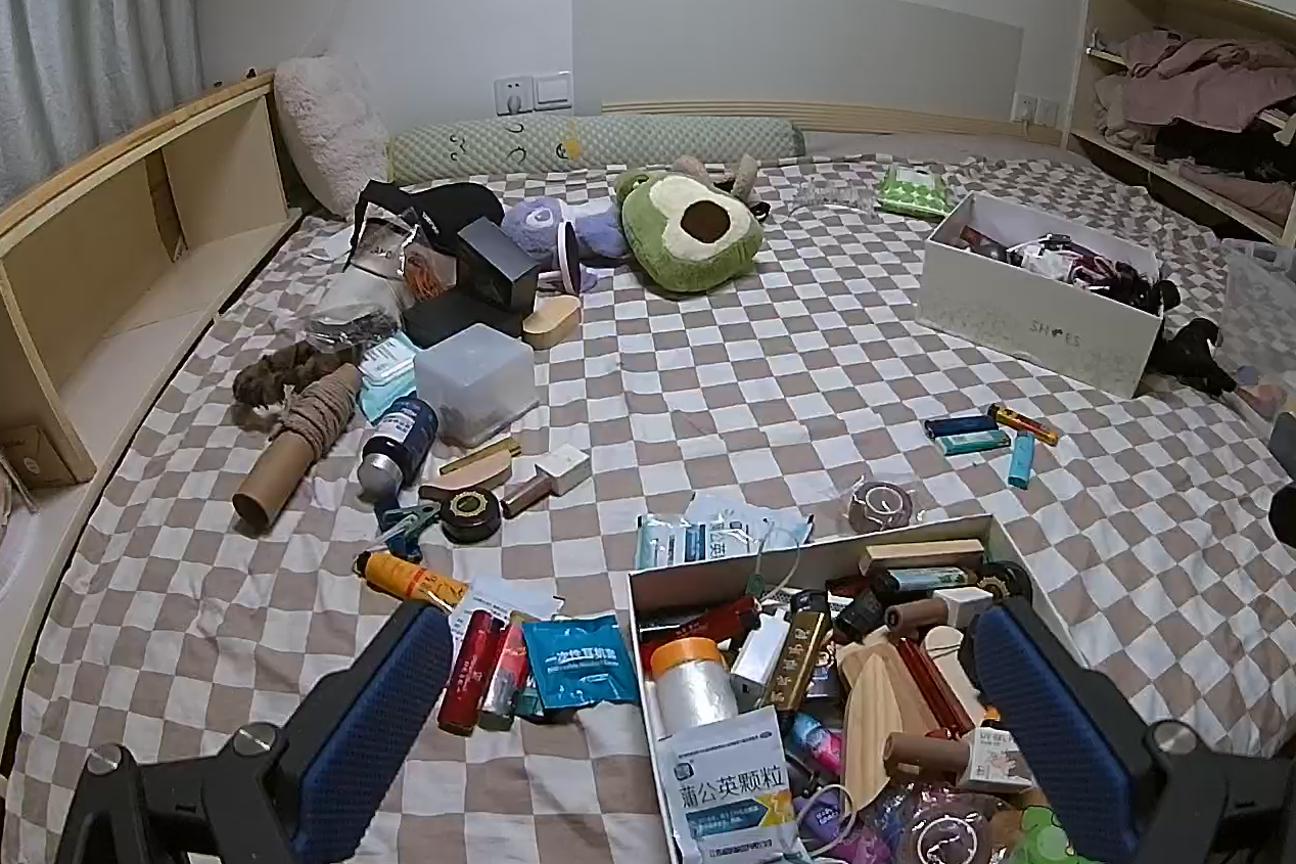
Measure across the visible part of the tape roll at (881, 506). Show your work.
Actual size: about 5.2 cm
Edges: (847, 507), (913, 507)
Apparent size = 913 - 847 = 66 px
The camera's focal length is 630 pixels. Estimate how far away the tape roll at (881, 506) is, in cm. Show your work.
Distance from the camera = focal length * actual size / apparent size = 630 * 5.2 / 66 = 49.6 cm
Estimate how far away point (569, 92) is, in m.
1.227
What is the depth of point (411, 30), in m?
1.045
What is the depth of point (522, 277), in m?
0.658
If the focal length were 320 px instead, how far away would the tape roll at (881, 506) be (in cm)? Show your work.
Distance from the camera = focal length * actual size / apparent size = 320 * 5.2 / 66 = 25.2 cm
